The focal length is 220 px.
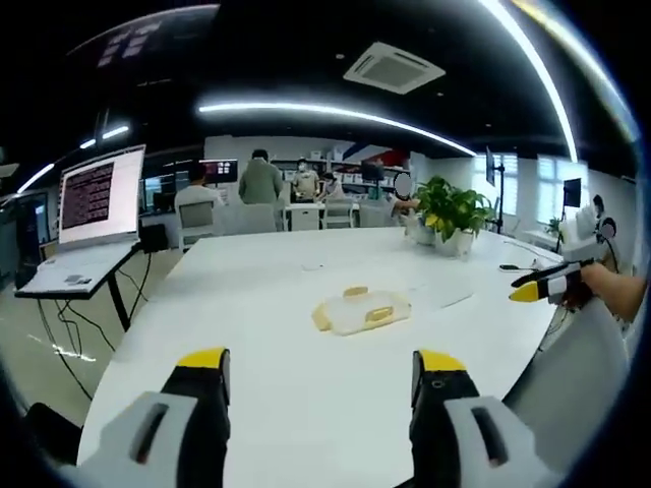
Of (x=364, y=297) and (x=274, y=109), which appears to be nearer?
(x=364, y=297)

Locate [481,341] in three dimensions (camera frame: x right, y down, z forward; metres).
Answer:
(0.295, 0.165, 0.291)

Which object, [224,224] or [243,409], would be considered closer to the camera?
[243,409]

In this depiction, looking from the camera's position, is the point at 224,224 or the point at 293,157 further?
the point at 293,157

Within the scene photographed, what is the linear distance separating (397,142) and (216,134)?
212.50 inches

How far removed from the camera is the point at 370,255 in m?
0.805

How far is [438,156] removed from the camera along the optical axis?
5.849 meters

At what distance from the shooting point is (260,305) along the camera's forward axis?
43.8 cm

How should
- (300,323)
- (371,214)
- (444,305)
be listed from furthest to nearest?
(371,214) > (444,305) > (300,323)

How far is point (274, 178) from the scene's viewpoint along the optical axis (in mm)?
2553

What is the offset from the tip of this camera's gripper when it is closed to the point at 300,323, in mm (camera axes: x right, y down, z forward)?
(-38, 82, 258)

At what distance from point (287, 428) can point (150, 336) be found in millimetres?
309

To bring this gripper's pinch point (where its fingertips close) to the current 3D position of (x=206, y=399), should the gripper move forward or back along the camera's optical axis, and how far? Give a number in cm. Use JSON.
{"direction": "back", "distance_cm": 6.6}

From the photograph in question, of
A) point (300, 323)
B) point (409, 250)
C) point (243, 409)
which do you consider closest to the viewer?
point (243, 409)

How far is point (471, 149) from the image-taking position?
465.5 cm

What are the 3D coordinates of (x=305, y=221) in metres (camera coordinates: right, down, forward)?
(-0.249, -0.464, 3.181)

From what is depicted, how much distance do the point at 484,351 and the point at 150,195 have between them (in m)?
6.136

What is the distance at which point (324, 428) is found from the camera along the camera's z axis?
0.177m

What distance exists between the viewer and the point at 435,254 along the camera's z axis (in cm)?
83.0

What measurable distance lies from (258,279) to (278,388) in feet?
1.229

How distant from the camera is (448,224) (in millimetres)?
750

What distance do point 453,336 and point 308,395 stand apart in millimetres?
276

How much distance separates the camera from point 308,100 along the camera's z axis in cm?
350.9

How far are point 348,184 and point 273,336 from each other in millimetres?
5928

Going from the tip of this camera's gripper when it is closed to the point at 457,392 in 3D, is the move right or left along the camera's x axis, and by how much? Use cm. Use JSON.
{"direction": "right", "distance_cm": 5.7}

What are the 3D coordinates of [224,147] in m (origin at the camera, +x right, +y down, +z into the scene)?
(-2.690, -2.863, 4.951)

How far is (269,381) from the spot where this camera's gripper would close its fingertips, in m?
0.183
